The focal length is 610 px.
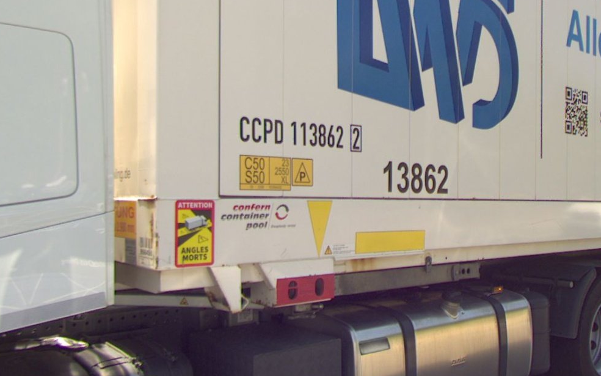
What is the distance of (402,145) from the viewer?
9.91ft

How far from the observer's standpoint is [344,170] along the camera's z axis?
2.90 m

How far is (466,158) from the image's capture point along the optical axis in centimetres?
345

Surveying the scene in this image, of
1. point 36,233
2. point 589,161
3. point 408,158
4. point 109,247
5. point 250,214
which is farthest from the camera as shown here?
point 589,161

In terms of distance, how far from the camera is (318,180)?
277 centimetres

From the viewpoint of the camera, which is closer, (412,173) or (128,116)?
(128,116)

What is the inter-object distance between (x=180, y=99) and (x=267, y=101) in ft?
1.30

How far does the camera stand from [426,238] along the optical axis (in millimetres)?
3206

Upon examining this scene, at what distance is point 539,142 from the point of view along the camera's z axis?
3.89 m

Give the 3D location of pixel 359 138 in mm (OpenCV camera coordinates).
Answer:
(285, -227, 2900)

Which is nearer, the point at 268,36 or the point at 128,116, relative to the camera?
the point at 128,116

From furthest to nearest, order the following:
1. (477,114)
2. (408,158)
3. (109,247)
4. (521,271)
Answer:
1. (521,271)
2. (477,114)
3. (408,158)
4. (109,247)

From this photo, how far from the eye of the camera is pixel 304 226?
2.74m

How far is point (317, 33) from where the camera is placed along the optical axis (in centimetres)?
280

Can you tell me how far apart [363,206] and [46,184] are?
1444 millimetres

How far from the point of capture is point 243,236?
255 centimetres

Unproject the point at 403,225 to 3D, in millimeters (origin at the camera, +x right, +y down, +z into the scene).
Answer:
(535, 189, 3116)

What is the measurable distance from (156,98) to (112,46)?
0.77ft

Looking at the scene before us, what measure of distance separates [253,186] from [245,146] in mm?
168

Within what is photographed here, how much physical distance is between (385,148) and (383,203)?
0.26m

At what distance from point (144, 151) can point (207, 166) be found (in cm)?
28

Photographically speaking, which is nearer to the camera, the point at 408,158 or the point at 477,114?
the point at 408,158

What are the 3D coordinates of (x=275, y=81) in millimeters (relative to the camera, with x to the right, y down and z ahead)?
(-107, -446, 2659)
